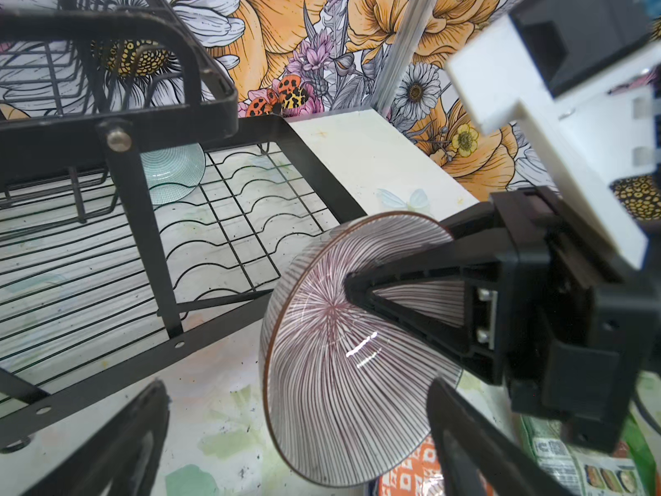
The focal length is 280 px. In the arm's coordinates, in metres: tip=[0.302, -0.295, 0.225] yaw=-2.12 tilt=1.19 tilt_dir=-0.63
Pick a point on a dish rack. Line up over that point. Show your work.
Dish rack: at (81, 284)
Going straight down, the gripper lands at: (275, 429)
Gap right in the picture ≈ -0.202 m
Gap up in the picture ≈ 0.146 m
Picture right, in the arm's axes = (cos(yaw), sin(yaw)) = (cos(-2.12), sin(-2.12)) = (-0.522, -0.853)
Picture up, in the arm's axes = (-sin(yaw), cos(yaw)) = (0.853, -0.522)
Move = gap right × picture right + gap up × picture up = -0.202 × (-0.522, -0.853) + 0.146 × (0.853, -0.522) = (0.230, 0.096) m
New position = tip + move = (0.302, -0.295) + (0.230, 0.096) = (0.532, -0.199) m
Distance to move = √(0.230² + 0.096²) = 0.249 m
Lined up already (within 0.02 m)? 0.249 ≥ 0.02, so no
